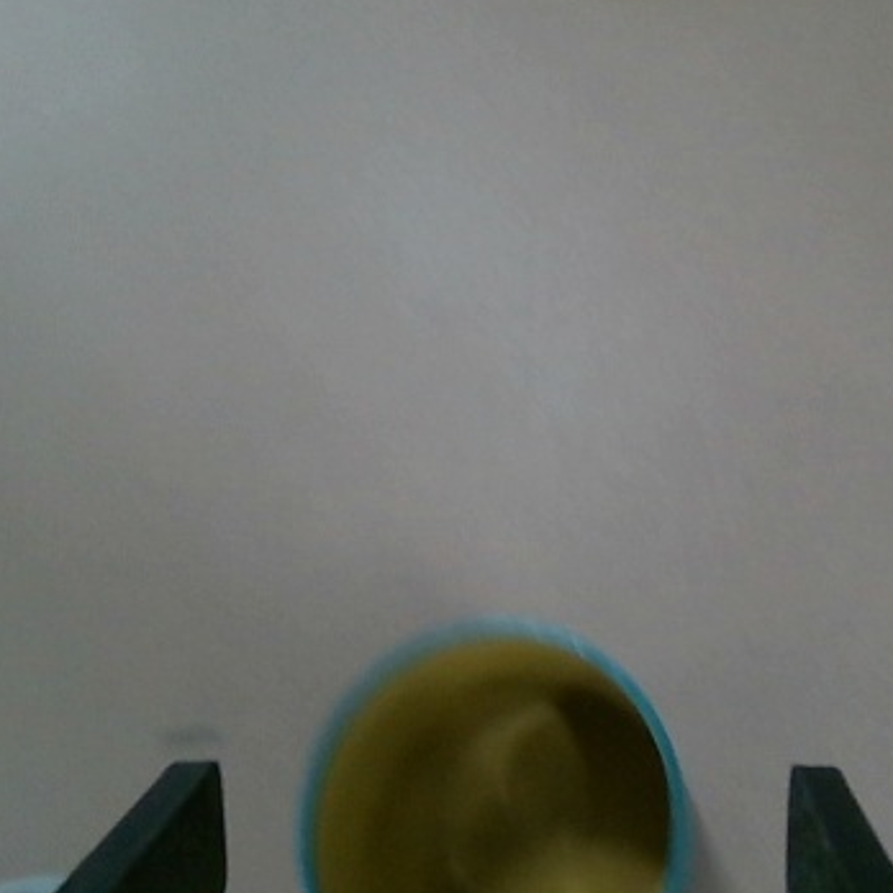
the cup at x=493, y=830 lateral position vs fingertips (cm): 1 to the left
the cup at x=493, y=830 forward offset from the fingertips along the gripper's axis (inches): 5
